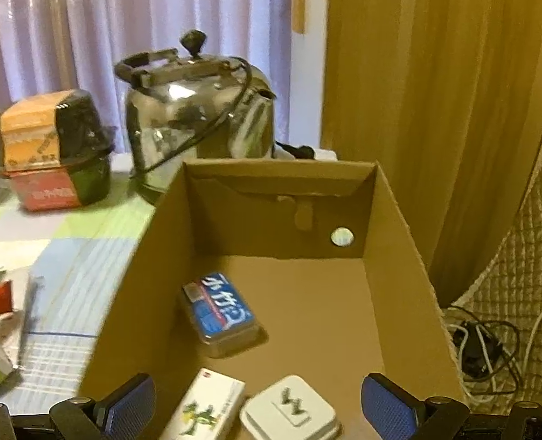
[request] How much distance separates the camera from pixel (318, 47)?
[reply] roughly 728 millimetres
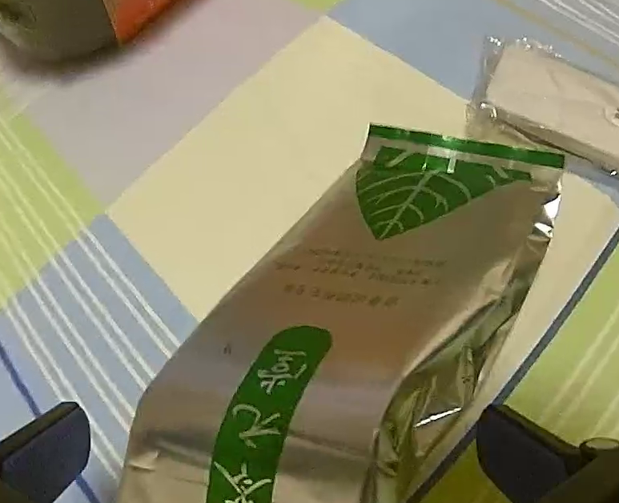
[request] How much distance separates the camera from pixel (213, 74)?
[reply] roughly 273 millimetres
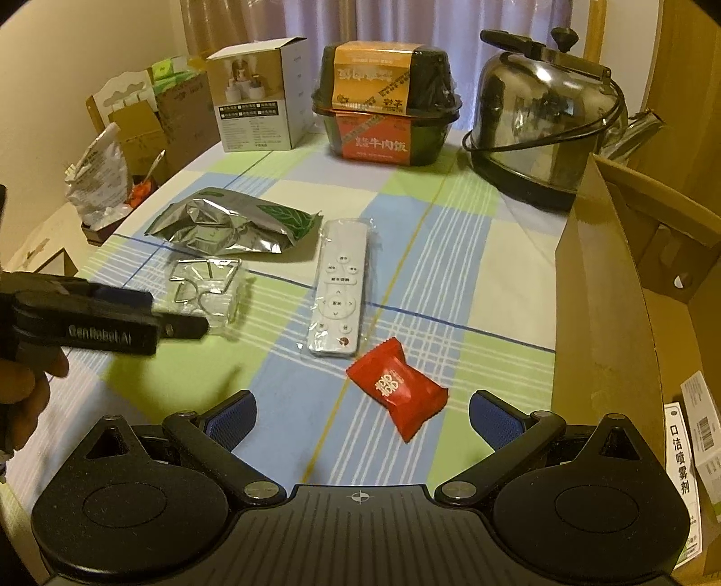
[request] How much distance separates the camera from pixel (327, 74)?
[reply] roughly 359 millimetres
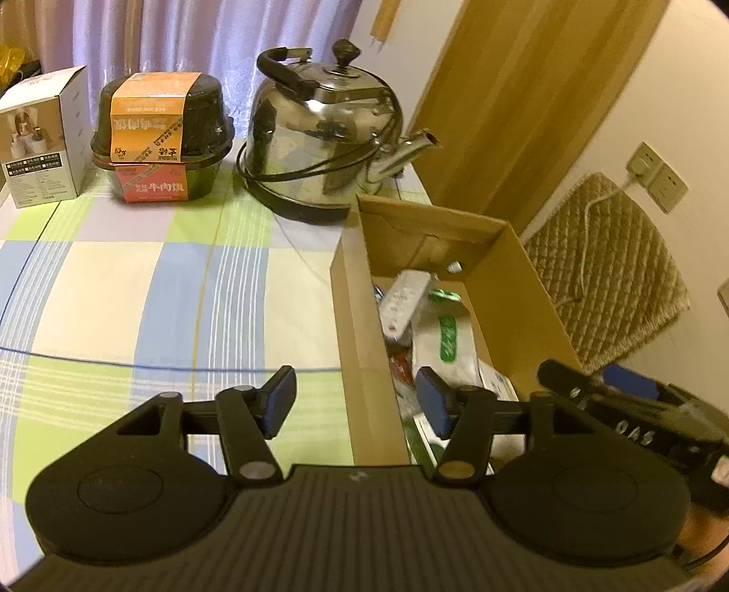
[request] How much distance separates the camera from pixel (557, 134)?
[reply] roughly 668 millimetres
